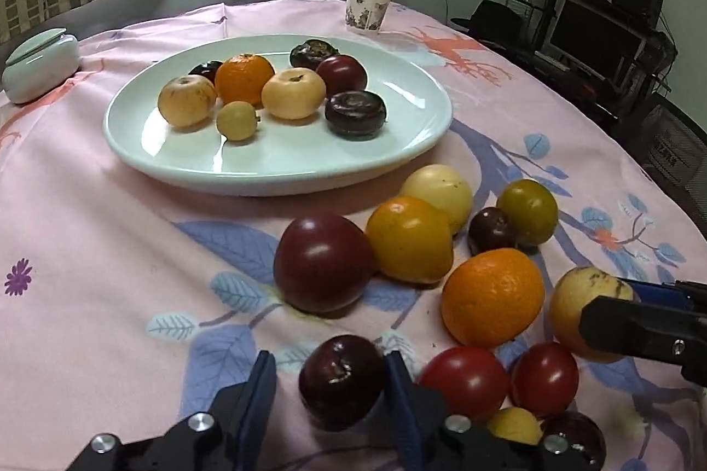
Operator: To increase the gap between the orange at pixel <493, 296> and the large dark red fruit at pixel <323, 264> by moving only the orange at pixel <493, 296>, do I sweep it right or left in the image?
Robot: Right.
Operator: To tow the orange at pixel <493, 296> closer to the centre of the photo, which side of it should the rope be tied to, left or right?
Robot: Left.
